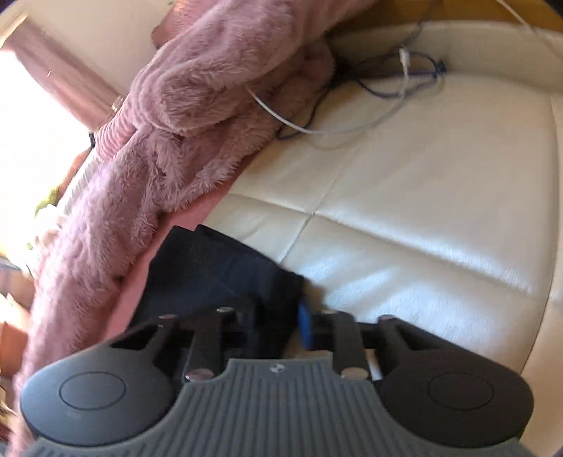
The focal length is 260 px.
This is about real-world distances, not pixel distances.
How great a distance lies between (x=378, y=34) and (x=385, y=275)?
0.978 feet

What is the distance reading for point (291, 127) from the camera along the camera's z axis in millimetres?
294

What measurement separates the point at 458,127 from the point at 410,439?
0.746ft

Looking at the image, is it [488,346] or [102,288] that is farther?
[102,288]

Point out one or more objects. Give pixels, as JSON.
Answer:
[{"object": "pants", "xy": [211, 274]}]

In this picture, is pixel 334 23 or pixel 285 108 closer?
pixel 334 23

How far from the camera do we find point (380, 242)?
16.9 cm

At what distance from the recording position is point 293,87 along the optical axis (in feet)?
0.908

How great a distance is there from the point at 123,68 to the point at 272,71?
2.135 meters

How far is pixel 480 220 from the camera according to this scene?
0.434ft

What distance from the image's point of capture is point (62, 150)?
165.2 centimetres

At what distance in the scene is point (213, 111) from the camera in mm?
238

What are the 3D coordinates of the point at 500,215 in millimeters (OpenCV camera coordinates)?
(143, -14, 124)

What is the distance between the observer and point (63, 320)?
0.299 m

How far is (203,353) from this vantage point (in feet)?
0.219

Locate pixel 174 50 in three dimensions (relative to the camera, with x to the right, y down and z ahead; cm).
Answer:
(-11.5, -20.7, 22.0)

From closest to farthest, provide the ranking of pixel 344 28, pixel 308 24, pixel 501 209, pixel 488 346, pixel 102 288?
1. pixel 488 346
2. pixel 501 209
3. pixel 308 24
4. pixel 344 28
5. pixel 102 288

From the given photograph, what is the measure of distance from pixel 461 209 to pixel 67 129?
2.635 meters
